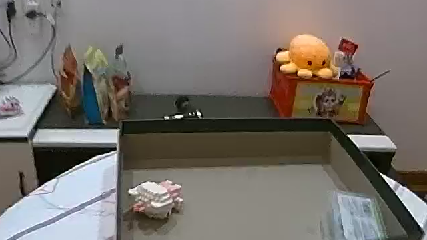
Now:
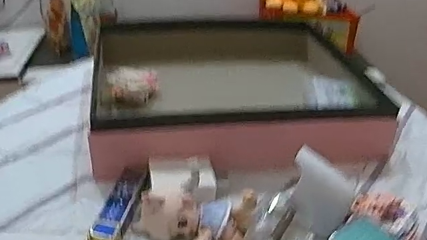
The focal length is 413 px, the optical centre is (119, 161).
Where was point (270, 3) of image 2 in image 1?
[284, 68]
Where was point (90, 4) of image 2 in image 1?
[103, 65]
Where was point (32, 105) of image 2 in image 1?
[51, 212]
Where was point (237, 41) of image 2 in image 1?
[260, 141]
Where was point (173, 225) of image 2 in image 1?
out of view
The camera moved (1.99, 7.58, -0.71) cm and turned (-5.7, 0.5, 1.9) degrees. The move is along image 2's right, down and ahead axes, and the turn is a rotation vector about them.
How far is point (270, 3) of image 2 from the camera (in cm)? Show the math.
Same point in image 1: (284, 68)
Lens distortion: too large to triangulate
Depth by eye ≈ 119.3 cm
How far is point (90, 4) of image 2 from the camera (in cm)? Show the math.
Same point in image 1: (103, 65)
Lens distortion: too large to triangulate
Depth by eye ≈ 125.8 cm
